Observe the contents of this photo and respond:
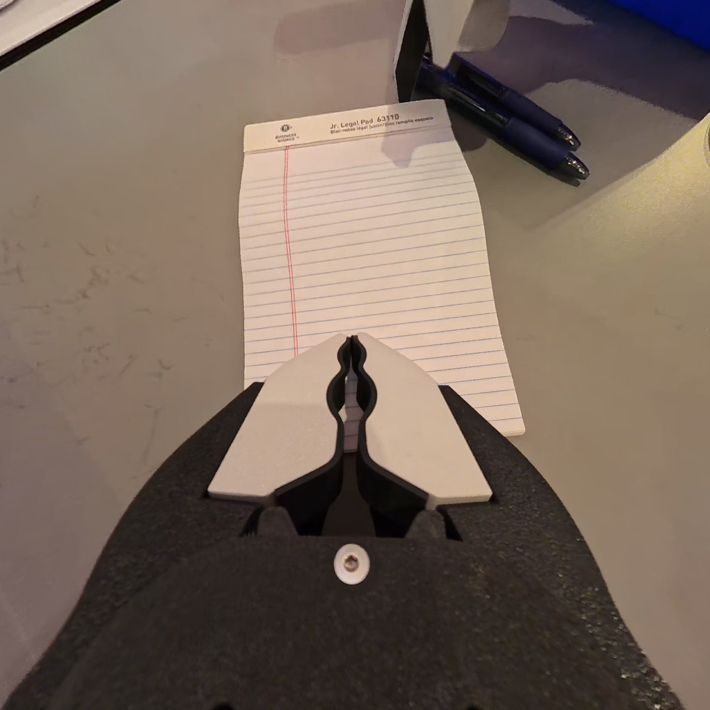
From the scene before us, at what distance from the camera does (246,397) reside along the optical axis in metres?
0.089

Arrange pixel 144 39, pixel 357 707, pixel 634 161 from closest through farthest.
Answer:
pixel 357 707 < pixel 634 161 < pixel 144 39

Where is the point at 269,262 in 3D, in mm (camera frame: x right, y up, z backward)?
(-48, 52, -167)

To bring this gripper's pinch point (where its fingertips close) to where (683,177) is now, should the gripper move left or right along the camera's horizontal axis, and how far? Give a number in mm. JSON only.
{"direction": "right", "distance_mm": 186}

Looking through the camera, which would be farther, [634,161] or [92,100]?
[92,100]

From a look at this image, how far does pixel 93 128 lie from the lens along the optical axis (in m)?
0.201

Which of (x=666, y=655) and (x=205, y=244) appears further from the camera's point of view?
(x=205, y=244)

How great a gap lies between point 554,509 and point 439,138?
20.6 centimetres

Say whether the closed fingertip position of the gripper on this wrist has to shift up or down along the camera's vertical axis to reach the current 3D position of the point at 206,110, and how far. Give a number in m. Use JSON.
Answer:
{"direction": "up", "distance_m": 0.157}

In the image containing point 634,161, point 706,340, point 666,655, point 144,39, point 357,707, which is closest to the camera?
point 357,707

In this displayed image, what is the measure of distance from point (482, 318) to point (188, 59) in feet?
0.905

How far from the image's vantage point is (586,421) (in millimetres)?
136

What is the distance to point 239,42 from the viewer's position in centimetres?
21.7

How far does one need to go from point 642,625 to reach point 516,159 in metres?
0.229

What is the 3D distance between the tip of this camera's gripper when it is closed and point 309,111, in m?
0.163

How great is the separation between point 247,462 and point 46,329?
0.175 m

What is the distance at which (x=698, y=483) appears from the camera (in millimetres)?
127

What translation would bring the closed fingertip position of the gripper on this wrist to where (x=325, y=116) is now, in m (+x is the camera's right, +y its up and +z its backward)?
(-0.018, 0.147, -0.049)

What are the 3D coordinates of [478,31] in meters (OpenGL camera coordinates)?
(0.072, 0.188, -0.173)

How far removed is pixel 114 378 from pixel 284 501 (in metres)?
0.141

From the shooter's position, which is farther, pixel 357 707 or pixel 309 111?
pixel 309 111

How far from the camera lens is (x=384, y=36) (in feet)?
0.692

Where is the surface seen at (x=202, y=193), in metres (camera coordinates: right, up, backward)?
(-0.093, 0.099, -0.182)

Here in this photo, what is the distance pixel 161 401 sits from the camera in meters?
0.148

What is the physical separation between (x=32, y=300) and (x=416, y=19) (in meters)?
0.263

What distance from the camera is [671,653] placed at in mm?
112

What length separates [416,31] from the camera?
16.5 cm
